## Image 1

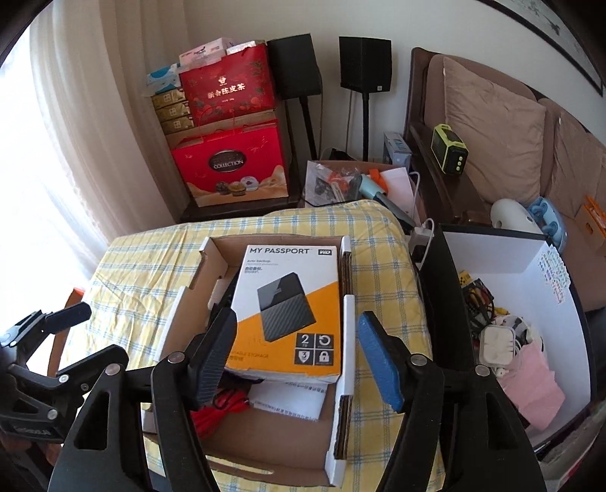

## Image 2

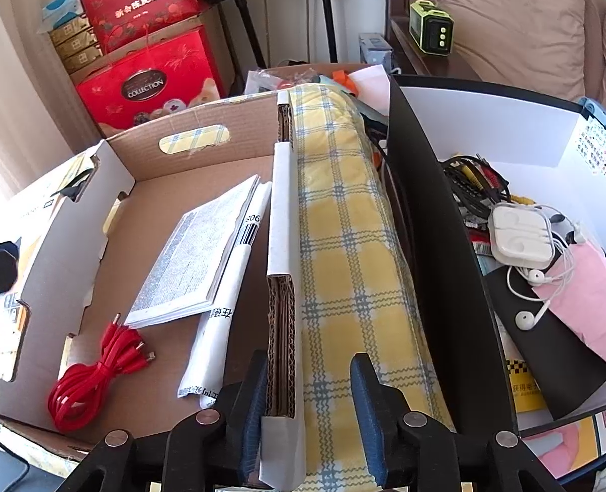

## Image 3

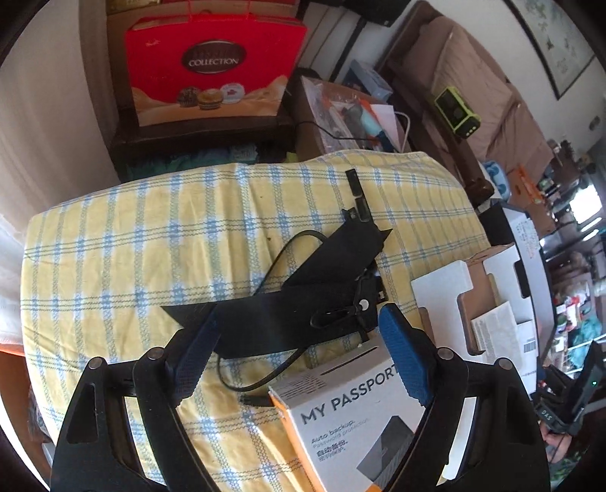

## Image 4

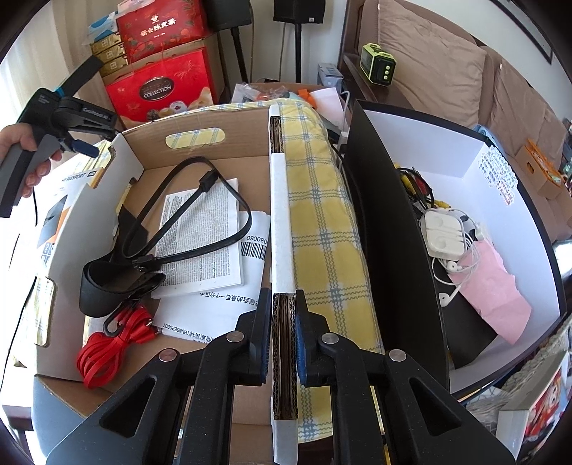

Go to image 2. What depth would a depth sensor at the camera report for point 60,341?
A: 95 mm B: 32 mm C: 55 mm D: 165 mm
D
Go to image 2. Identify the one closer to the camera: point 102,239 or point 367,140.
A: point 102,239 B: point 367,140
A
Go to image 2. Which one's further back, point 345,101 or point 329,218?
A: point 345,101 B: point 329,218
A
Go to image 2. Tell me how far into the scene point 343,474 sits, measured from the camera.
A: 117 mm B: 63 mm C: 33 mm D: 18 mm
A
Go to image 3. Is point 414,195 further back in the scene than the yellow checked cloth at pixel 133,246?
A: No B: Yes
B
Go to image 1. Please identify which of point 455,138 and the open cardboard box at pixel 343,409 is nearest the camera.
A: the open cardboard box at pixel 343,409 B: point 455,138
A
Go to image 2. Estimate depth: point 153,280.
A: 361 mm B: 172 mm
B
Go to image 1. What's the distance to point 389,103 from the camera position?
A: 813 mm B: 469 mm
A
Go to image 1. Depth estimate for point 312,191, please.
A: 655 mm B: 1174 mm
A
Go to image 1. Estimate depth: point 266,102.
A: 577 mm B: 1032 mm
A
